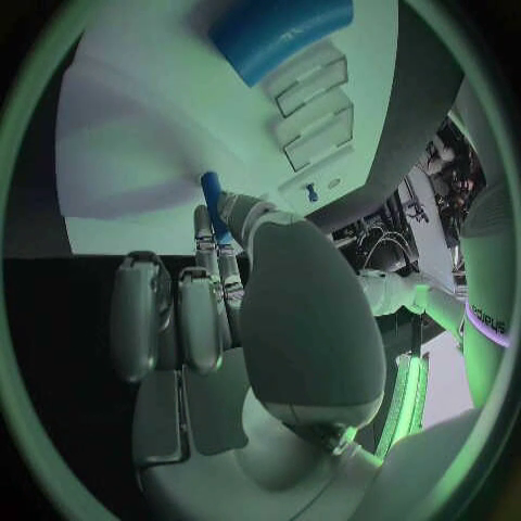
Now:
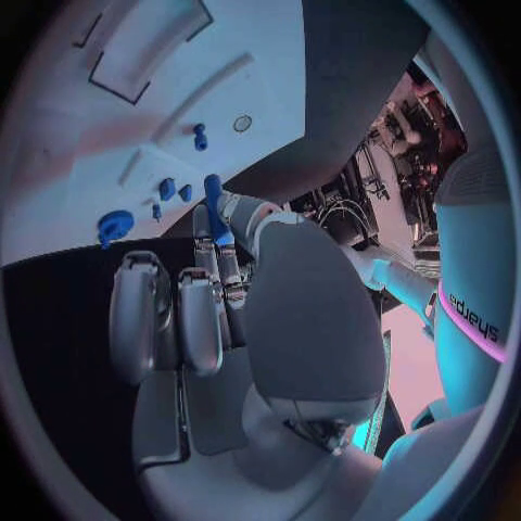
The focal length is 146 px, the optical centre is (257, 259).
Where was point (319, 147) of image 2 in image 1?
[372, 189]
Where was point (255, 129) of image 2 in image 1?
[338, 184]
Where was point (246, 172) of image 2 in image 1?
[319, 210]
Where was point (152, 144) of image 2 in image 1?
[277, 191]
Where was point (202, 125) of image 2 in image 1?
[313, 184]
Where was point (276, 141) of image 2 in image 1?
[346, 190]
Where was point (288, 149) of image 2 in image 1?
[351, 193]
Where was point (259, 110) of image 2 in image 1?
[345, 173]
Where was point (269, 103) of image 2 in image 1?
[351, 169]
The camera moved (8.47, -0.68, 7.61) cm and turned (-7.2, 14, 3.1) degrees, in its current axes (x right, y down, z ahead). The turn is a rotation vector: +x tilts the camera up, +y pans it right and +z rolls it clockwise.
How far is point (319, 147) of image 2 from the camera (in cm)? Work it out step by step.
Match in image 1: (372, 189)
Lens distortion: too large to triangulate
Estimated depth ≈ 27.5 cm
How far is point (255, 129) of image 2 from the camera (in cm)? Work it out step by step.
Match in image 1: (338, 184)
Lens distortion: too large to triangulate
Estimated depth ≈ 16.4 cm
